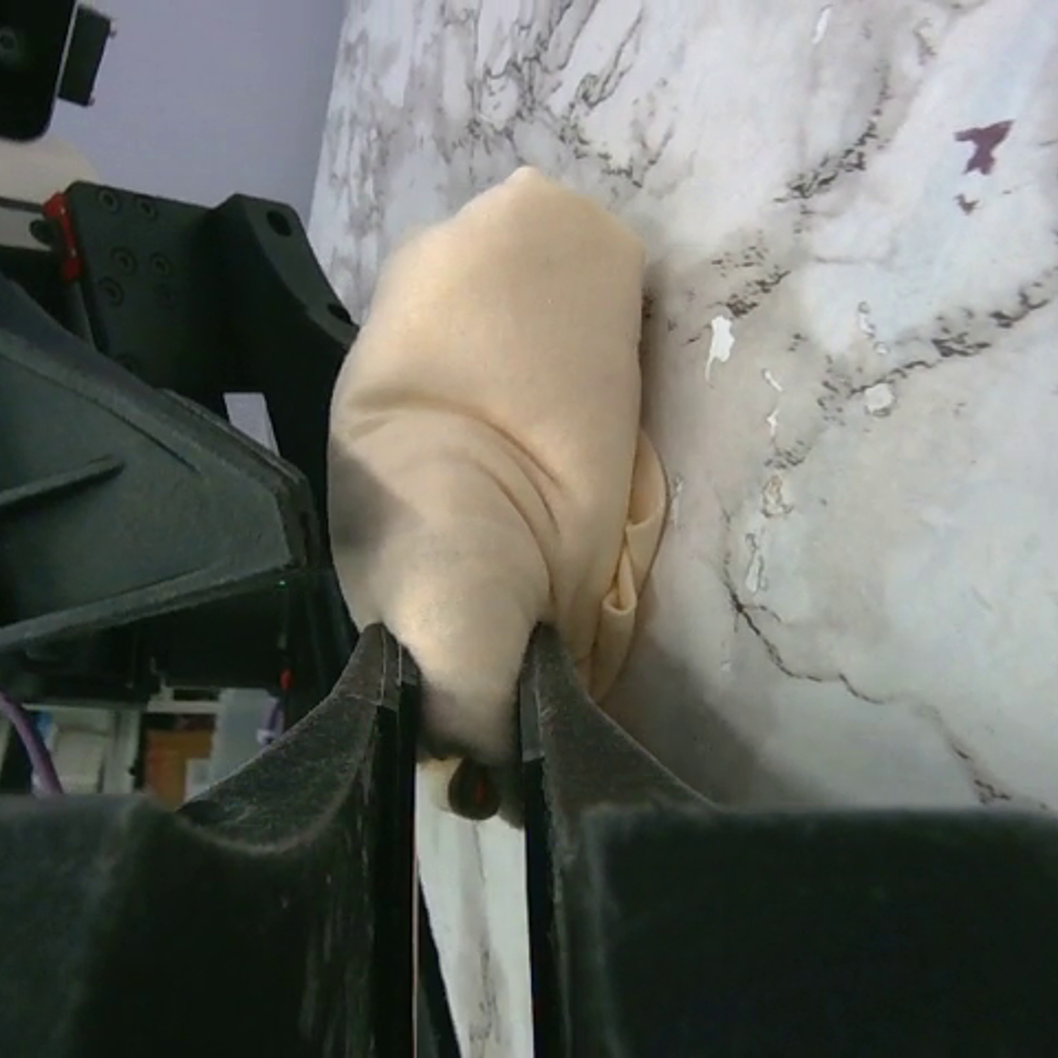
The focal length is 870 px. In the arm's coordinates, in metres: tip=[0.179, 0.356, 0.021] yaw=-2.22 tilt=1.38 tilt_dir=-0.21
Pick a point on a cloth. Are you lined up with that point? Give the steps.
Cloth: at (497, 483)
Spot straight below the gripper: (482, 648)
Offset right in the image ≈ 0.024 m
Offset up in the image ≈ 0.022 m
Image right, in the arm's axes = (cos(yaw), sin(yaw)) = (cos(-2.22), sin(-2.22)) = (-0.605, -0.797)
Image up, in the arm's axes = (-sin(yaw), cos(yaw)) = (0.797, -0.605)
Move = offset right × image right + offset up × image up = 0.024 × (-0.605, -0.797) + 0.022 × (0.797, -0.605) = (0.003, -0.032) m
Goal = tip + move = (0.179, 0.356) + (0.003, -0.032) = (0.182, 0.324) m
Length of the move = √(0.003² + (-0.032)²) = 0.032 m
Lined up (within 0.02 m)? 0.032 ≥ 0.02, so no
